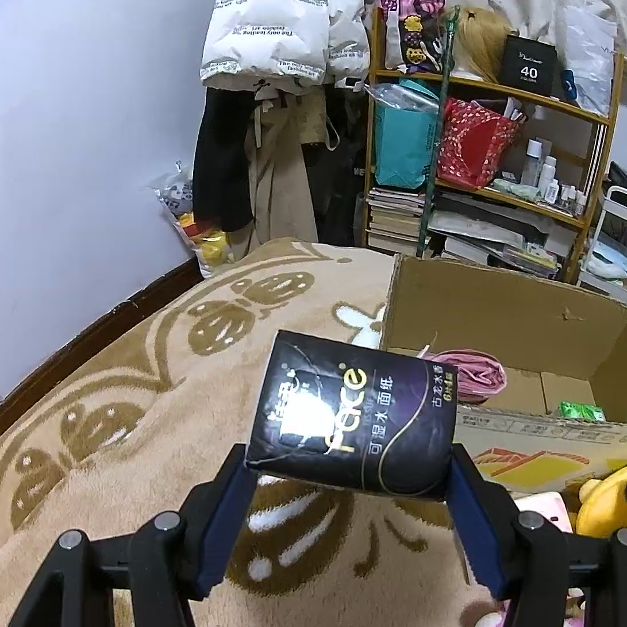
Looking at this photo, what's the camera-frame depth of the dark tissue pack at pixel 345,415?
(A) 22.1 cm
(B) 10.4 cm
B
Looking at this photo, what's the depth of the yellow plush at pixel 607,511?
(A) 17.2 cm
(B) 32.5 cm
A
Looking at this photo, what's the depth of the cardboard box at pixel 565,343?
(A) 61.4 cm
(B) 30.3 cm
B
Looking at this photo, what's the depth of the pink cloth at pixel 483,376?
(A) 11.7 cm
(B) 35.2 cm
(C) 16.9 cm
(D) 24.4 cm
C
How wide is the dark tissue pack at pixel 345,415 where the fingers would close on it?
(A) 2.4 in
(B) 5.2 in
A
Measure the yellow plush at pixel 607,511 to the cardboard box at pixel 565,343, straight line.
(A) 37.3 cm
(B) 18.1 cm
B
